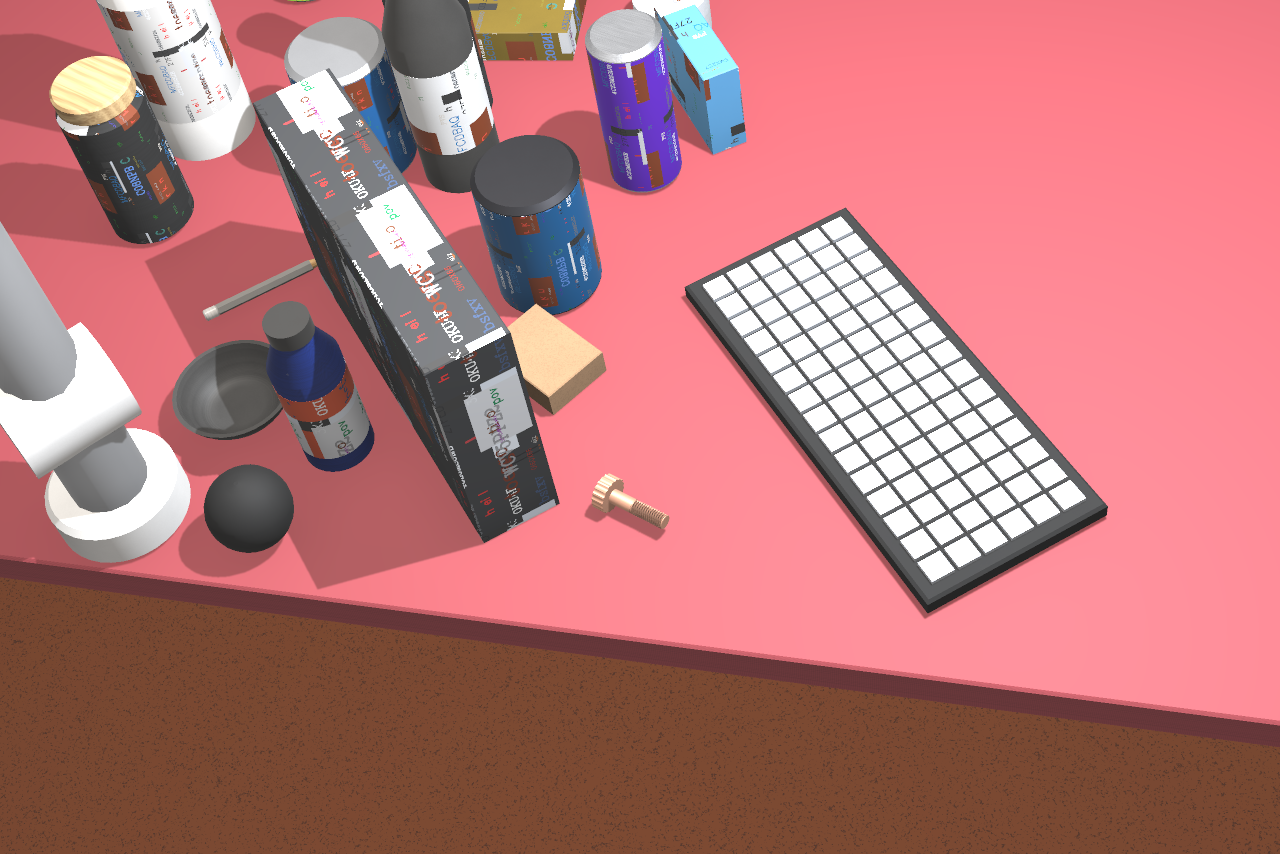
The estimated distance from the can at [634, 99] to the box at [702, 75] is 0.06 m.
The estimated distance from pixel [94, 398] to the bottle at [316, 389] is 0.13 m.
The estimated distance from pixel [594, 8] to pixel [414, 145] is 0.20 m.
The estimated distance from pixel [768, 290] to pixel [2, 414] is 0.50 m.
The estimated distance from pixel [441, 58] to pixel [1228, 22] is 0.59 m.
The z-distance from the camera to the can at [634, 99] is 1.27 m.
